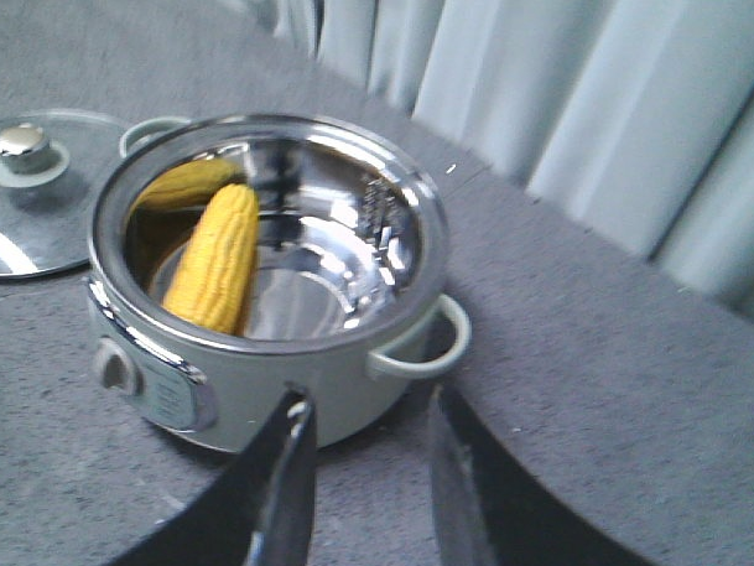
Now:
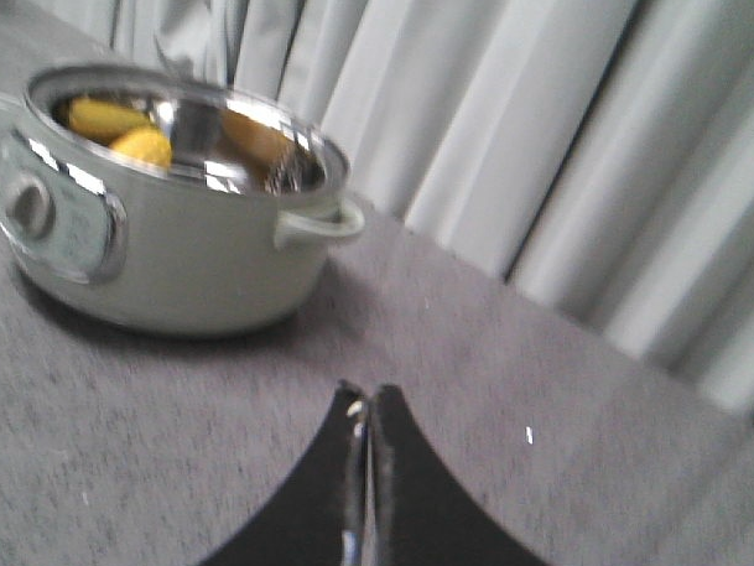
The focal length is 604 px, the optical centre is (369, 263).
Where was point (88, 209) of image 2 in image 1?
[171, 380]
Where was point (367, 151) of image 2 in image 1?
[482, 99]
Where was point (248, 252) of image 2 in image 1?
[342, 389]
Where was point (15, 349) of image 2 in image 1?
[135, 487]
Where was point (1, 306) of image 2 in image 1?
[118, 428]
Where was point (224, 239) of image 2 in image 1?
[314, 388]
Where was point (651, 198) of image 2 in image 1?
out of view
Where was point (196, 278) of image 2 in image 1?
hidden
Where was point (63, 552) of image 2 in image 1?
out of view
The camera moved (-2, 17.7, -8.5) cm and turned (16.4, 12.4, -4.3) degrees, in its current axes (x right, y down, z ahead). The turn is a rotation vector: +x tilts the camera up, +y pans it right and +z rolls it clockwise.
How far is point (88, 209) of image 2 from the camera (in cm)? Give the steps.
Same point in image 1: (171, 380)
Lens distortion: small
With the camera's turn undone = (171, 380) rotated by (-16.4, -12.4, 4.3) degrees = (-39, 577)
Disparity in y = 577 - 209 = 368 px
Pixels from centre = 577 - 263 = 314 px
Depth = (focal length × move down - pixels from centre × move ahead) / disparity = (604 × 17.7 - 314 × (-8.5)) / 368 = (10690.8 - (-2669)) / 368 = 13359.8 / 368 = 36.3 cm
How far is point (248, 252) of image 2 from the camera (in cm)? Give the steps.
Same point in image 1: (342, 389)
Lens distortion: small
With the camera's turn undone = (342, 389) rotated by (-16.4, -12.4, 4.3) degrees = (178, 588)
Disparity in y = 588 - 252 = 336 px
Pixels from centre = 588 - 263 = 325 px
Depth = (focal length × move down - pixels from centre × move ahead) / disparity = (604 × 17.7 - 325 × (-8.5)) / 336 = (10690.8 - (-2762.5)) / 336 = 13453.3 / 336 = 40.0 cm
